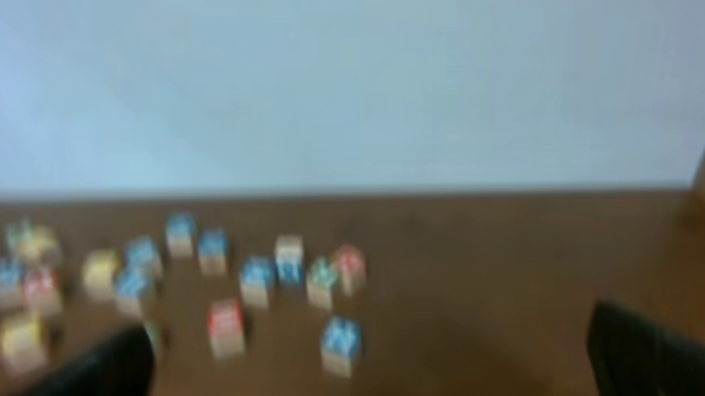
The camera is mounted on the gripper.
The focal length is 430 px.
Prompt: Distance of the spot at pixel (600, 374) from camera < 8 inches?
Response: yes

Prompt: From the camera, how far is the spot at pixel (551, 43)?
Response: approx. 21.8 inches

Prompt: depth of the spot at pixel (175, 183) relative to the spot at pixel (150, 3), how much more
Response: approx. 5.5 inches

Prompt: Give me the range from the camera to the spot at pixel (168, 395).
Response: approx. 15.4 inches

